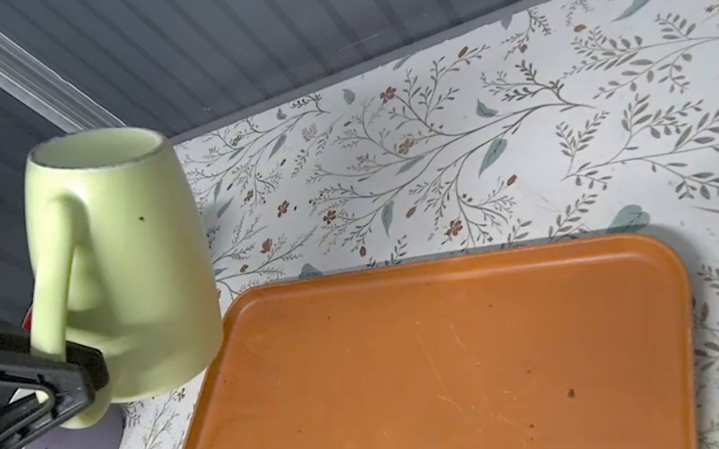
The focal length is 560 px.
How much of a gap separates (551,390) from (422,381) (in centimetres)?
8.7

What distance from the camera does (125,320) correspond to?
0.717 feet

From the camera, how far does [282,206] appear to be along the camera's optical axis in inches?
22.32

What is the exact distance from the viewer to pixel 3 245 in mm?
785

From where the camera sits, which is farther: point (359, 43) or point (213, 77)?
point (213, 77)

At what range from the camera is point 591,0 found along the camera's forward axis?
1.416 ft

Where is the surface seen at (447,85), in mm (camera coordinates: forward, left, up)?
(495, -76, 111)

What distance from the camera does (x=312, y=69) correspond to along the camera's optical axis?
2.150 ft

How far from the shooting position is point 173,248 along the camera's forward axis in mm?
226

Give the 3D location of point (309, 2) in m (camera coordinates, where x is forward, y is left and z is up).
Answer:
(0.573, 0.051, 0.204)

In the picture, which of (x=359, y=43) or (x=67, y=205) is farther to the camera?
(x=359, y=43)

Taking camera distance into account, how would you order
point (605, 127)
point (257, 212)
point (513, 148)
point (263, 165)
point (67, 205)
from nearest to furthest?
point (67, 205) < point (605, 127) < point (513, 148) < point (257, 212) < point (263, 165)

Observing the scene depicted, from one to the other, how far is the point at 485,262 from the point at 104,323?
23.5 centimetres

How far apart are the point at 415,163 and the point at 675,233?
21.6cm

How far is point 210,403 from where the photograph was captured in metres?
0.479

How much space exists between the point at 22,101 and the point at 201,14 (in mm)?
375

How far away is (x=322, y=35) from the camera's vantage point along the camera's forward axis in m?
0.605

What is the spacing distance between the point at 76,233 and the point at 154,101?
65.2cm

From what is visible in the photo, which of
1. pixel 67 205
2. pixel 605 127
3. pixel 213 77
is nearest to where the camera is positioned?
pixel 67 205

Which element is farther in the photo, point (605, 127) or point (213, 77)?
point (213, 77)

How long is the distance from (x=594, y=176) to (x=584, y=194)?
13 millimetres

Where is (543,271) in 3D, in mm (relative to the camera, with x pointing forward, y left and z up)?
(338, -113, -28)

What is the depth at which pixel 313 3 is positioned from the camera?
1.884 feet
